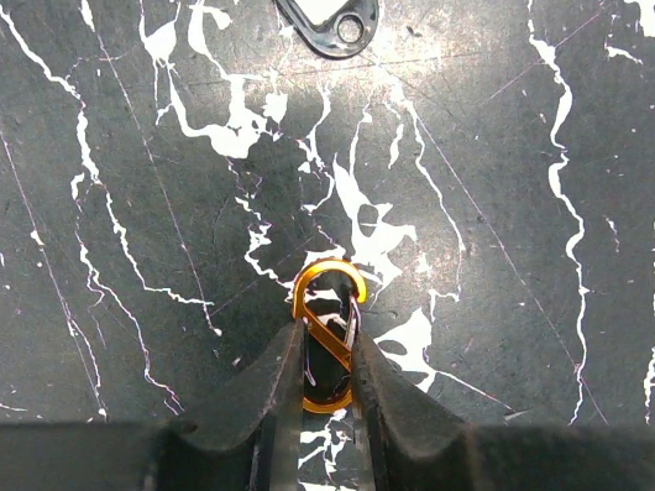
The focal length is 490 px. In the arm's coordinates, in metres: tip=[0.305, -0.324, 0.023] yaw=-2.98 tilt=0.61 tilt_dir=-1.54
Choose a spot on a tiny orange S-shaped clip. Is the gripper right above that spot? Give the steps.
Tiny orange S-shaped clip: at (340, 351)
Spot straight below the gripper: (327, 334)
Error right in the picture ≈ 0.005 m
Error up in the picture ≈ -0.006 m
Picture right, in the arm's axes = (cos(yaw), sin(yaw)) = (cos(-2.98), sin(-2.98)) = (-0.987, -0.161)
Picture up, in the arm's axes = (-sin(yaw), cos(yaw)) = (0.161, -0.987)
Move = error right · picture right + error up · picture up = 0.005 · (-0.987, -0.161) + (-0.006) · (0.161, -0.987) = (-0.006, 0.005) m
New position = tip + move = (0.305, -0.324) + (-0.006, 0.005) = (0.299, -0.319) m
Length of the move = √((-0.006)² + 0.005²) = 0.008 m
Lined up (within 0.02 m)? 0.008 < 0.02, so yes
